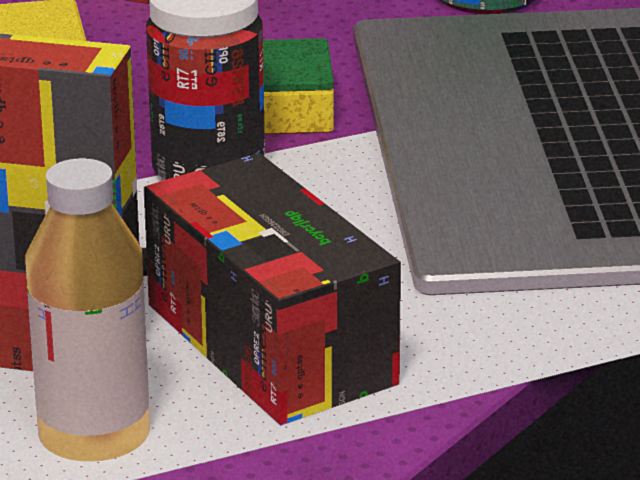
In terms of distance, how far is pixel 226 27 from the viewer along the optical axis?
1.369 m

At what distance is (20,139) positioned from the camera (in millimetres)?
1190

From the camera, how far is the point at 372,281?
3.950ft

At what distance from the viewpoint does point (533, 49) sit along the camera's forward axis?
5.101 ft

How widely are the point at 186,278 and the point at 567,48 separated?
394 millimetres

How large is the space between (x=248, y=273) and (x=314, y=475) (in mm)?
102

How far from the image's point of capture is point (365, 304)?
47.56 inches

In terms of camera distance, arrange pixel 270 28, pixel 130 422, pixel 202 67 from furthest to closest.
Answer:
pixel 270 28, pixel 202 67, pixel 130 422

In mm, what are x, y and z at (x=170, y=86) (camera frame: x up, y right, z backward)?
(85, -83, -1386)

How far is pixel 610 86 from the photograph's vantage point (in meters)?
1.507

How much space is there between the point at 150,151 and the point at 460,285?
24.1cm

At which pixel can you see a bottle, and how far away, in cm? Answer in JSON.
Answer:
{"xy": [87, 320], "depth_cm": 114.9}

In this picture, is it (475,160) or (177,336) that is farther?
(475,160)

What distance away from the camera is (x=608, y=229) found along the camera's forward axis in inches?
53.36

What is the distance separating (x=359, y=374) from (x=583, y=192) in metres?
0.228

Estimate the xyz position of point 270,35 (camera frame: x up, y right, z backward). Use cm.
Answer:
(13.1, -3.2, -160.4)

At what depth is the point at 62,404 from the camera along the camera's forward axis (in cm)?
117.5

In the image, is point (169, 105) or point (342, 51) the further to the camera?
point (342, 51)
